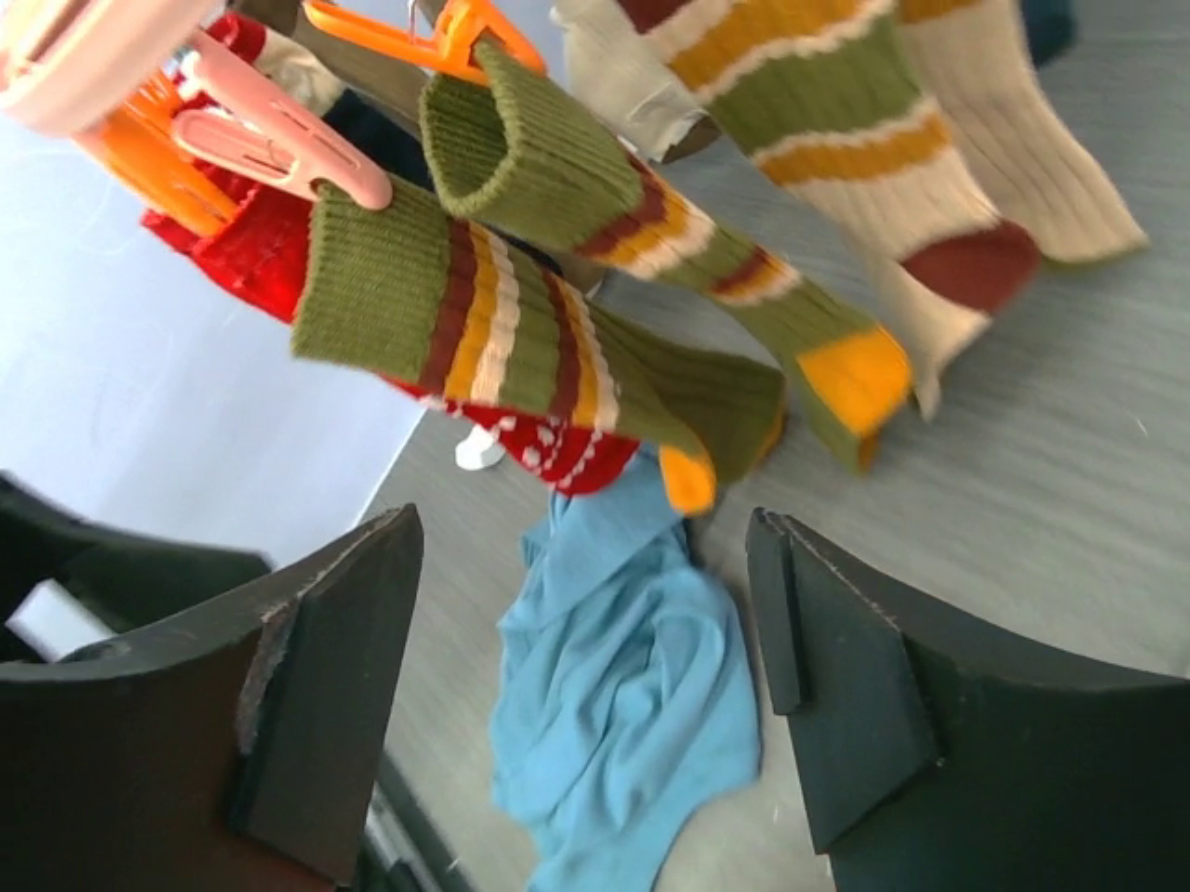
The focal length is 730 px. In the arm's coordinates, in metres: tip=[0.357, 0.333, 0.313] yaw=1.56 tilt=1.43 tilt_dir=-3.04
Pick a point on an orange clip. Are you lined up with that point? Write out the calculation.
Orange clip: pixel (134, 144)
Where the gripper would land if lowered straight down: (940, 722)
Gap right in the picture ~ -0.130 m
Gap up in the picture ~ 0.141 m
Picture right, in the arm's axes = (cos(yaw), sin(yaw)) = (cos(1.56), sin(1.56)) = (0.011, 1.000)
Picture up, in the arm's axes = (-sin(yaw), cos(yaw)) = (-1.000, 0.011)
Move = gap right * picture right + gap up * picture up = -0.130 * (0.011, 1.000) + 0.141 * (-1.000, 0.011) = (-0.142, -0.128) m
New position = tip + move = (0.357, 0.333) + (-0.142, -0.128) = (0.215, 0.205) m
Length of the move = sqrt((-0.142)**2 + (-0.128)**2) = 0.191 m
Lined up (within 0.02 m)? 0.191 >= 0.02, so no
